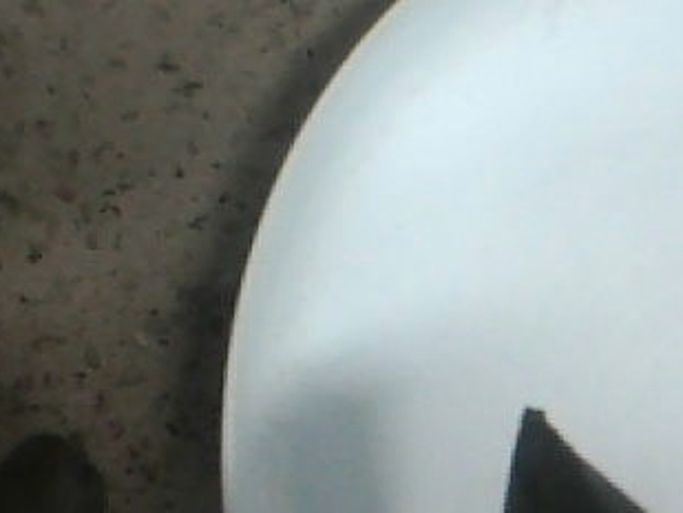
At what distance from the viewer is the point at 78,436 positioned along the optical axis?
147 mm

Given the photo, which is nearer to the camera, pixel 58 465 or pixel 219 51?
pixel 58 465

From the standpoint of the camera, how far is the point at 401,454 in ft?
0.518

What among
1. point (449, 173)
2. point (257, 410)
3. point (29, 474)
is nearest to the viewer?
point (29, 474)

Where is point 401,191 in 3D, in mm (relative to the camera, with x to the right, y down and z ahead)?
(9, -10, 164)

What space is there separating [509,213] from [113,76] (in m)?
0.064

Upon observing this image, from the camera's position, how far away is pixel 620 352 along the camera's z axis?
0.568 ft

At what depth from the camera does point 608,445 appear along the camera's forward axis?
0.169 meters

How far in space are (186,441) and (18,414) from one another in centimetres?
2.3

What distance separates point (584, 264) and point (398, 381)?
0.038 m

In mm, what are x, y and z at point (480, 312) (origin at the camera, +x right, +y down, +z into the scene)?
(21, 9, 167)

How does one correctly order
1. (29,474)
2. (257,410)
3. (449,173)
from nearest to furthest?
(29,474) → (257,410) → (449,173)

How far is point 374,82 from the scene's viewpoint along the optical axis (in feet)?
0.518

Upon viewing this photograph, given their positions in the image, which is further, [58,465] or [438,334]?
[438,334]

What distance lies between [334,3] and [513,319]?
0.185 feet

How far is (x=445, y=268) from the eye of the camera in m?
0.166

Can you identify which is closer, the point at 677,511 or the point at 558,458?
the point at 558,458

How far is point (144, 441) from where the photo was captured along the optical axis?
0.490 ft

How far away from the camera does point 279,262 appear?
15.0cm

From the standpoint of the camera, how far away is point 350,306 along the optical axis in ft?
0.519

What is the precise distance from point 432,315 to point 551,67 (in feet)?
0.151

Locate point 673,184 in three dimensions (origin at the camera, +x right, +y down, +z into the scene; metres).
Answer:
(0.055, -0.012, 0.182)
